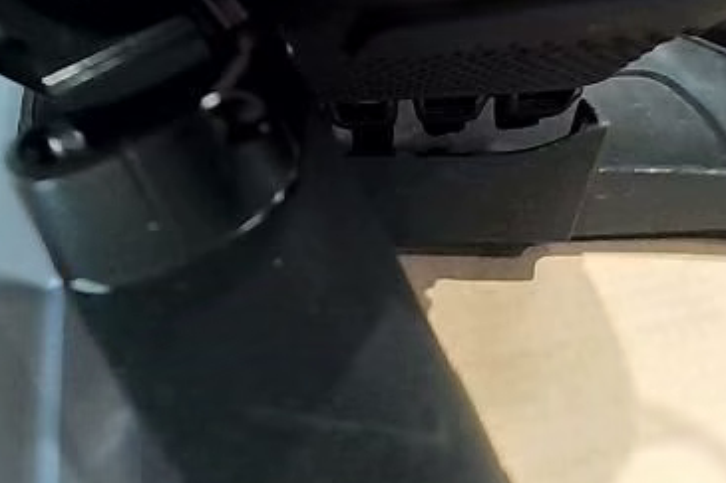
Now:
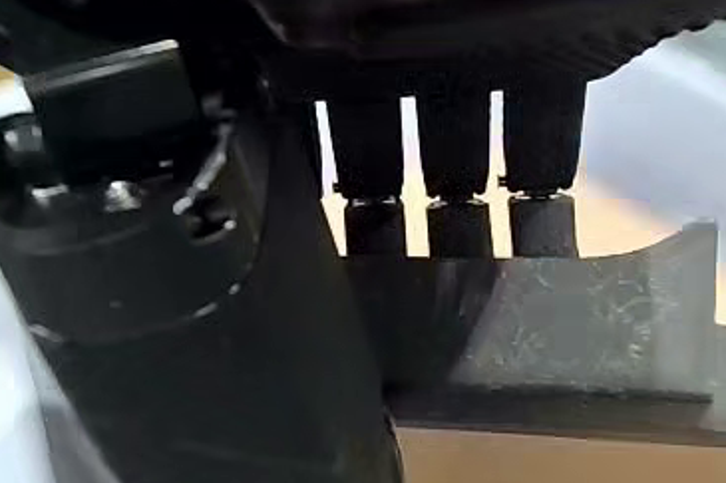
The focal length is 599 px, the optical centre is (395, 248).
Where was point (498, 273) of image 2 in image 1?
moved
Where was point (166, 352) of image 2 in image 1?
on the gripper
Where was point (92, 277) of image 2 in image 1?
on the gripper
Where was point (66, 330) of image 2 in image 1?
on the gripper
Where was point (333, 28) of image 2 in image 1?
on the gripper
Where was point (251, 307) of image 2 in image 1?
on the gripper
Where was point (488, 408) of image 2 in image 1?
moved
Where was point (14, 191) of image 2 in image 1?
on the gripper
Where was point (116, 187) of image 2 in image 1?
moved
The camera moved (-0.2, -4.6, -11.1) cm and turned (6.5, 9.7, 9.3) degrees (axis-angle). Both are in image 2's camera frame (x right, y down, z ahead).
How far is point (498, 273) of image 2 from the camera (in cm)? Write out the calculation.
Same point in image 1: it moved, so can't triangulate
Depth by eye ≈ 11.6 cm
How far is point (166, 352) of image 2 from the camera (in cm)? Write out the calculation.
Same point in image 1: it moves with the camera, so can't triangulate
Depth by eye ≈ 6.3 cm
